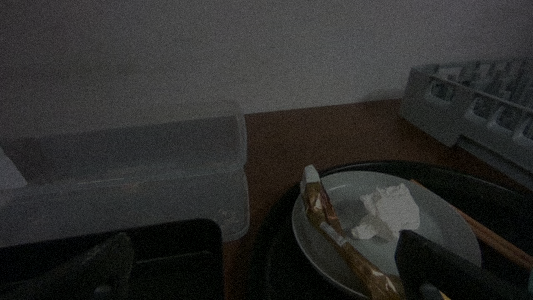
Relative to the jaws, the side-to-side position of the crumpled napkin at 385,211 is 12.8 centimetres right.
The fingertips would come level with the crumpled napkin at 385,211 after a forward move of 16.3 centimetres.
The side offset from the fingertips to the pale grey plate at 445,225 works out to 20.4 centimetres right.
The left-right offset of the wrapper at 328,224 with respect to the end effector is 6.6 centimetres right.
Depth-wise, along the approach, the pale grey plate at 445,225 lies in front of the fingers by 16.7 centimetres.
